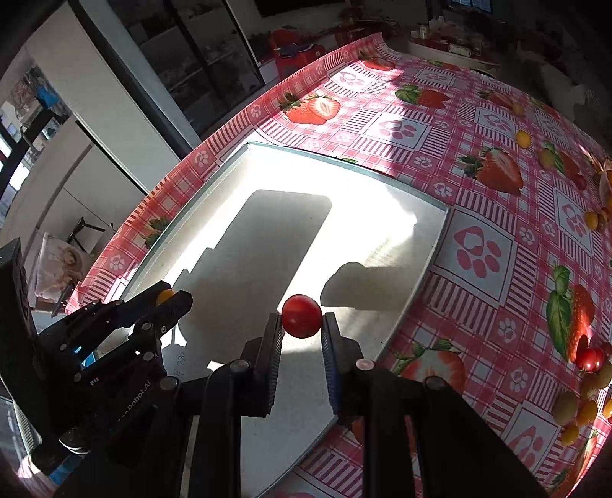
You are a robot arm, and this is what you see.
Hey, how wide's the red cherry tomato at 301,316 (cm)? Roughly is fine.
roughly 2 cm
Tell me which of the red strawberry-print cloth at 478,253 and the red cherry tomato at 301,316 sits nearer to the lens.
the red cherry tomato
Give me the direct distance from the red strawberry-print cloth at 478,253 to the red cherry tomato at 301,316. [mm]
roughly 148 mm
